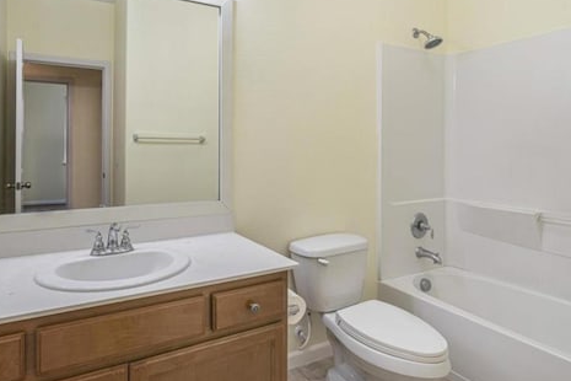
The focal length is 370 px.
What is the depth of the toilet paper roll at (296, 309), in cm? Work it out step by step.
Edges: (290, 289), (290, 325)
Actual size ≈ 16.4 cm
Apparent size = 325 - 289 = 36 px
Distance = focal length · actual size / apparent size = 370 · 16.4 / 36 = 168.6 cm
